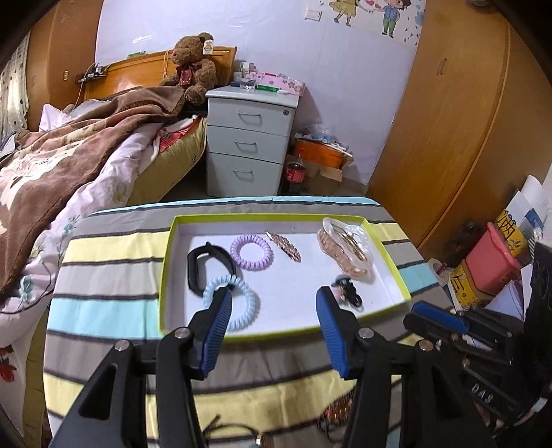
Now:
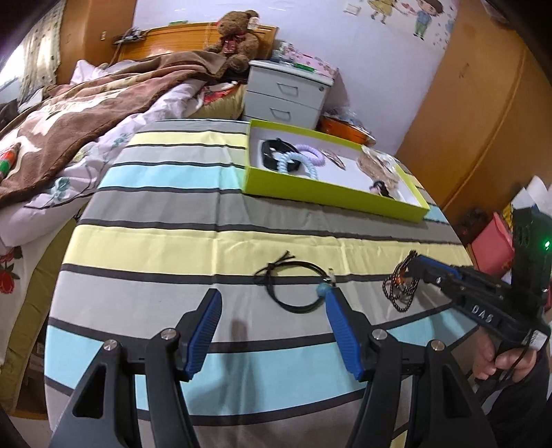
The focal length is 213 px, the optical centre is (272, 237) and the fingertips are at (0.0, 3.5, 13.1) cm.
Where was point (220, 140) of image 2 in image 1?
[146, 250]
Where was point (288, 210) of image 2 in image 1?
[220, 358]
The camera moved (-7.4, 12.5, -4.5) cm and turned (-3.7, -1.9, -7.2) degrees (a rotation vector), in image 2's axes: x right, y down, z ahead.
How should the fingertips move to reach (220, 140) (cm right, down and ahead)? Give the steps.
In image 1: (146, 250)
Lens distortion: too large to triangulate
Depth by eye ≈ 28.9 cm
Right of the camera ≈ -7.9 cm
Down from the camera ≈ -14.5 cm
Offset = (right, down, depth) - fingertips = (-7.9, -14.5, 28.9) - (0.0, 3.5, 13.1) = (-7.9, -18.0, 15.8) cm
Between the fingers? no
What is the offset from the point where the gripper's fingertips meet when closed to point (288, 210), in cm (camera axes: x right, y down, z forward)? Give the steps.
In image 1: (220, 358)
Lens distortion: too large to triangulate
Depth by eye ≈ 22.4 cm
Right of the camera = (x - centre x) × depth / focal length = (288 - 272) × 22.4 / 213 = 1.7 cm
Down from the camera = (y - centre y) × depth / focal length = (210 - 237) × 22.4 / 213 = -2.8 cm
Offset = (right, down, depth) - fingertips = (1.7, -2.8, 22.4) - (0.0, 3.5, 13.1) = (1.7, -6.3, 9.3) cm
Between the fingers? no
